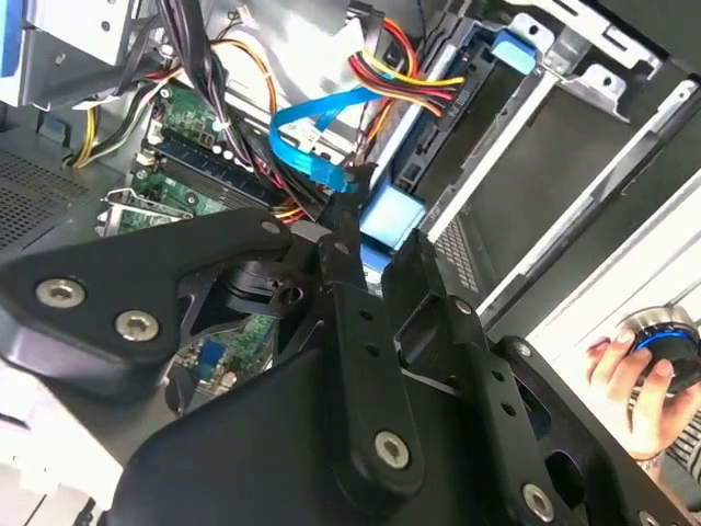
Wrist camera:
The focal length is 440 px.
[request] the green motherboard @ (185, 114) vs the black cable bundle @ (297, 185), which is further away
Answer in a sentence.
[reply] That would be the green motherboard.
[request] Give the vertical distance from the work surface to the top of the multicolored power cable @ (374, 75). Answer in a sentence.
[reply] It reaches 15.8 centimetres.
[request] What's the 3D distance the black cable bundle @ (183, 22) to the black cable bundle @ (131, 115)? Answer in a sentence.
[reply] That's roughly 15.7 centimetres.
